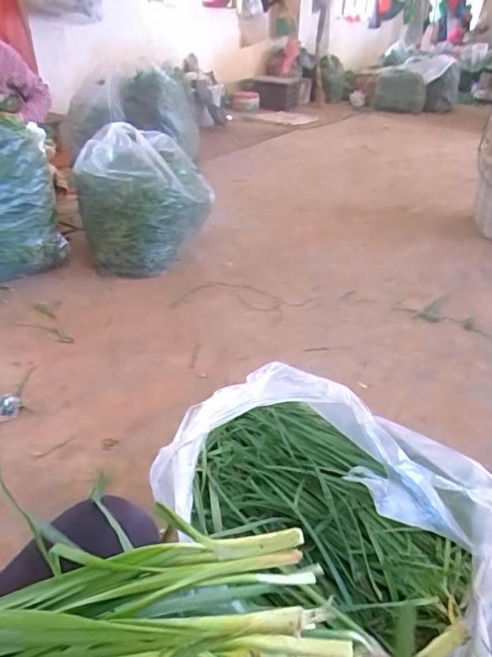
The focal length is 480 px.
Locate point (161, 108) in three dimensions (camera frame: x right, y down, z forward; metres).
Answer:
(-0.463, -1.211, 2.654)

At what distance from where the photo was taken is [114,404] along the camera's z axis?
1.218 metres

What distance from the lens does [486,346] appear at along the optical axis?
1489mm

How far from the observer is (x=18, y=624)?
226 mm

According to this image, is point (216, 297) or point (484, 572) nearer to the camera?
point (484, 572)

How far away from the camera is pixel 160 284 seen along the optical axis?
1.801 meters

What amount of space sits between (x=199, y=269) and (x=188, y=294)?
0.567ft

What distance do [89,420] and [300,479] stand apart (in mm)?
603

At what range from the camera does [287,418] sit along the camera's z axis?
909mm

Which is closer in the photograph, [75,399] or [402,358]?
[75,399]

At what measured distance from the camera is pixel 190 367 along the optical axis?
4.412 ft

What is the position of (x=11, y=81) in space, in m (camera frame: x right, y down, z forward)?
(-0.918, -0.964, 1.889)

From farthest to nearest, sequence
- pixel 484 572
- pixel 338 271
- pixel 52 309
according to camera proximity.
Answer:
pixel 338 271, pixel 52 309, pixel 484 572

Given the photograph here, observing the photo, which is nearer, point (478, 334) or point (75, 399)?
point (75, 399)

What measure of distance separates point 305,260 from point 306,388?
52.86 inches

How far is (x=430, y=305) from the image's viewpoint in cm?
168.4

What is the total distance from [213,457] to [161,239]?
1.069 metres

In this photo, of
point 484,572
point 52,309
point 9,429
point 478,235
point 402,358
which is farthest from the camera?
point 478,235

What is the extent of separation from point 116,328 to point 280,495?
3.018ft

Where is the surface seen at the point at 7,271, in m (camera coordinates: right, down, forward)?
(-0.827, -0.199, 1.674)

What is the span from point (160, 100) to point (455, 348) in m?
2.064

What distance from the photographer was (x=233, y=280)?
1.809 meters

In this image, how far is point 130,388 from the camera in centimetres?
125.7
